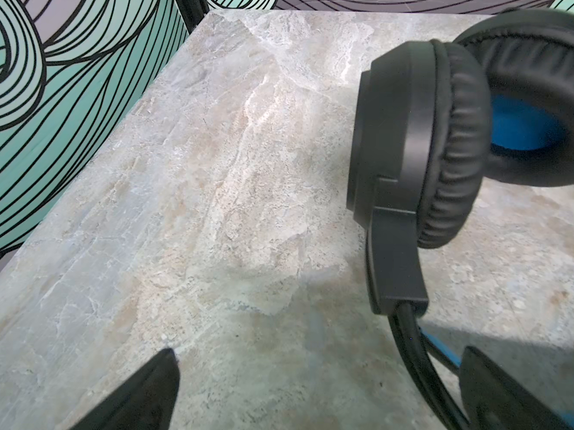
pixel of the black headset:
(426,141)
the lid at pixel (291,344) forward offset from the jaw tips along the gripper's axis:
not visible
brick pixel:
not visible
